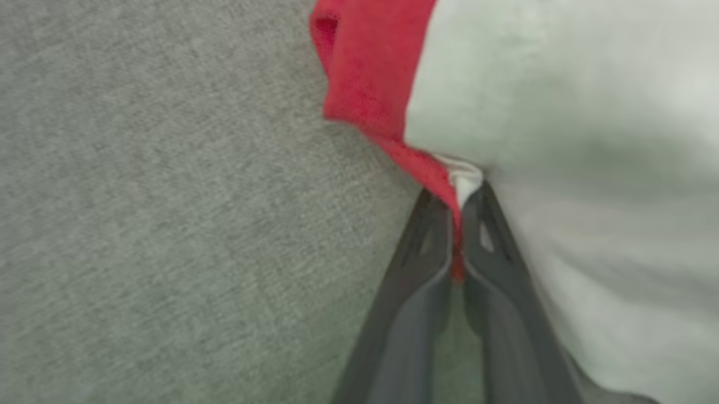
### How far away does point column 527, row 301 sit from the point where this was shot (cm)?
Somewhere near 7.0 centimeters.

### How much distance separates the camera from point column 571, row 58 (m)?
It's 0.067 meters away.

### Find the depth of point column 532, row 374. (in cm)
The depth is 6.1 centimeters.

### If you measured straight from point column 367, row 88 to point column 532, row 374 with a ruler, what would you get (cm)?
5.4 centimeters

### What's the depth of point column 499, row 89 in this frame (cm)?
It's about 7.4 centimeters away.

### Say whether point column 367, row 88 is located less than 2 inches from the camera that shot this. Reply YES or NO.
NO

